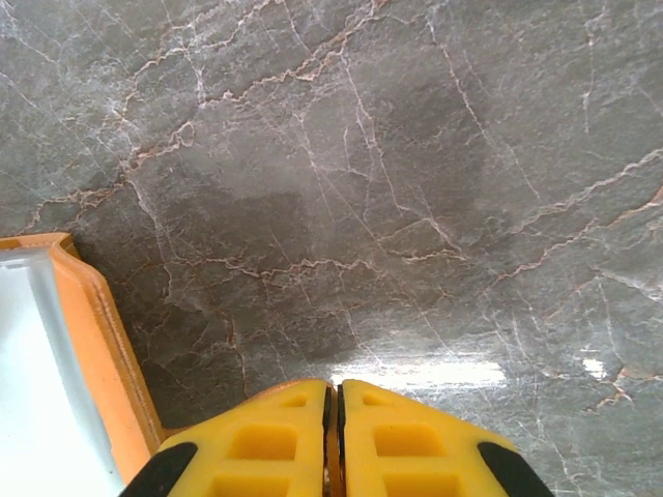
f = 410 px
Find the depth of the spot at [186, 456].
6 centimeters
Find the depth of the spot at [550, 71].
9 centimeters
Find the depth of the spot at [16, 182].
13 centimeters
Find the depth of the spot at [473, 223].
10 centimeters
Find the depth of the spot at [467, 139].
10 centimeters
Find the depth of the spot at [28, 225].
13 centimeters
